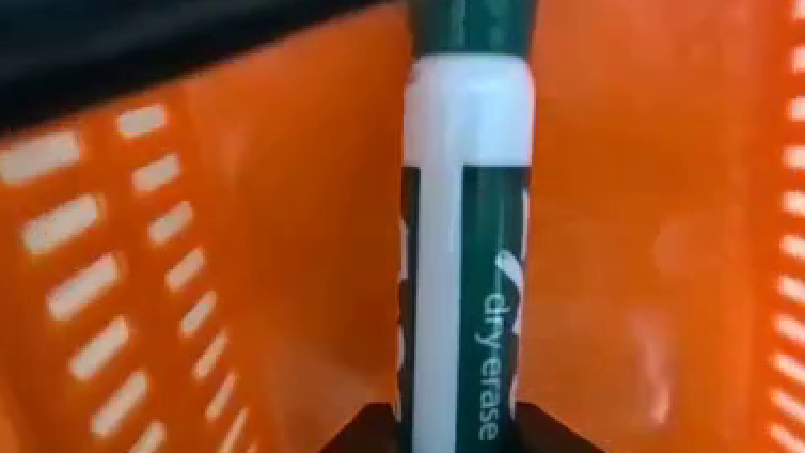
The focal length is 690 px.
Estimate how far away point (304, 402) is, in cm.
13.1
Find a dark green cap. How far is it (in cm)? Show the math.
Location: (475, 11)
Opposite edges: (411, 8), (534, 8)
Span in pixels = 534 - 411 = 123 px
Real span: about 1.5 cm
Depth = focal length * real span / span in pixels = 690 * 1.5 / 123 = 8.4 cm
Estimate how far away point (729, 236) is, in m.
0.12
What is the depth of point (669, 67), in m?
0.11
